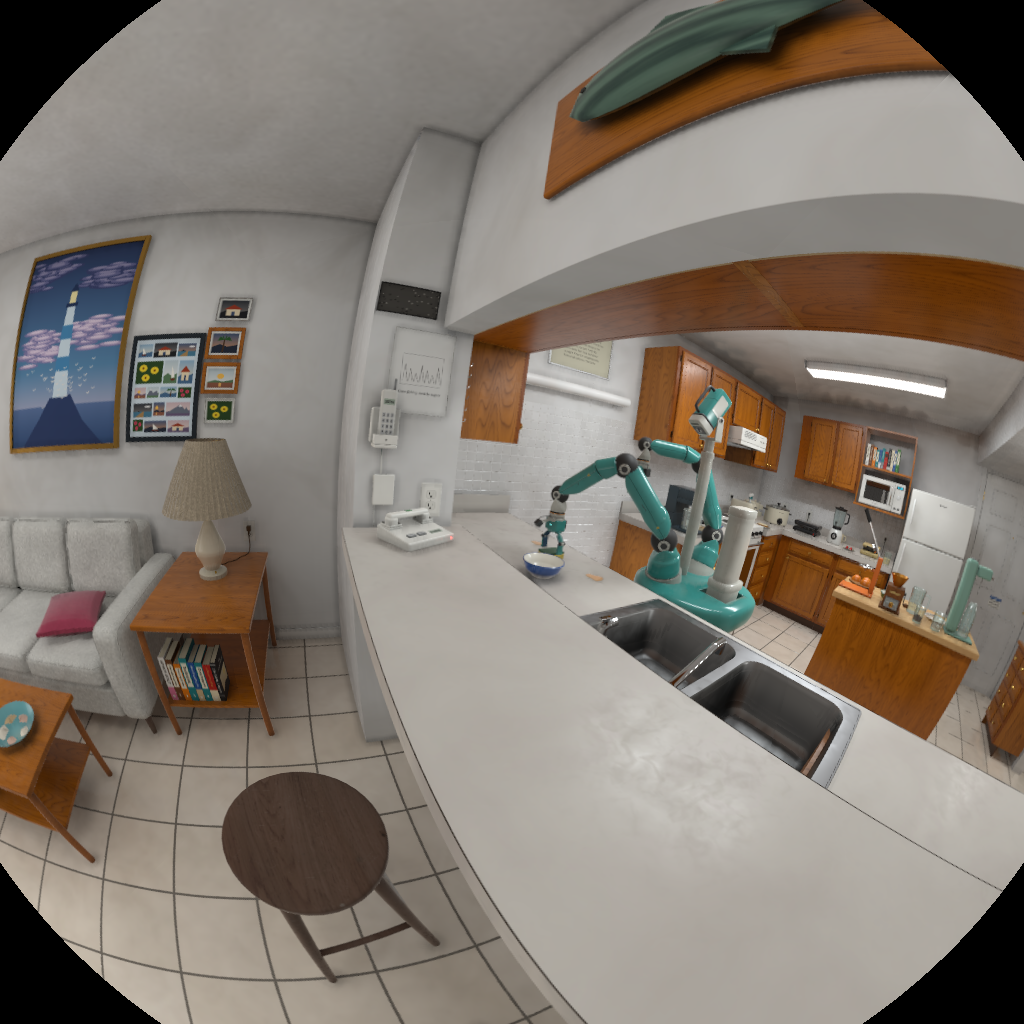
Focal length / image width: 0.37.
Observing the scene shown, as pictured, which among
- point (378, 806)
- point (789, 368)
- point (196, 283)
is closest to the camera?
point (378, 806)

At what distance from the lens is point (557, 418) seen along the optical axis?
2.23 metres

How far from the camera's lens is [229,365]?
1427 mm

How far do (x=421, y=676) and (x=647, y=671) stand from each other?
15.02 inches

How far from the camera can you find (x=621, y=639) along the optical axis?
3.571 feet

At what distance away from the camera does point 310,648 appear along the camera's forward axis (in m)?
1.92

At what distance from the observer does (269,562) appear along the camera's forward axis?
5.919ft

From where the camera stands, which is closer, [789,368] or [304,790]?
[304,790]

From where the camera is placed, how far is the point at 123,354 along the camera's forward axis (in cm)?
105.9

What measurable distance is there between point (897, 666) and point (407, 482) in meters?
2.49

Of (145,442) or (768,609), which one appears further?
(768,609)

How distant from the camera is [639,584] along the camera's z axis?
1.42 meters

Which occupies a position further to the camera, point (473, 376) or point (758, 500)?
point (758, 500)

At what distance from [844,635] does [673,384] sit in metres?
1.89

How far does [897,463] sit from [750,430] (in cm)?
170.4

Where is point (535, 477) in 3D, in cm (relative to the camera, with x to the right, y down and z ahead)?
(14.3, -21.0, 226.3)

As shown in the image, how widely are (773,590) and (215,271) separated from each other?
5.18m

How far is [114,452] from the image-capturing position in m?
1.18

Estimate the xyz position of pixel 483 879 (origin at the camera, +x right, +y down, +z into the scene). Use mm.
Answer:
(-25, 328, 218)

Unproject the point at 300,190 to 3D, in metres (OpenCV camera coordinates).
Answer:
(-1.025, -1.558, 1.123)

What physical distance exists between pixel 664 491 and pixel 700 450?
1.665ft

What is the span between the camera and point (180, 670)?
1.00 meters

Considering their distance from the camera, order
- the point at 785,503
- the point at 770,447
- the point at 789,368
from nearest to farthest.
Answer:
the point at 789,368
the point at 770,447
the point at 785,503
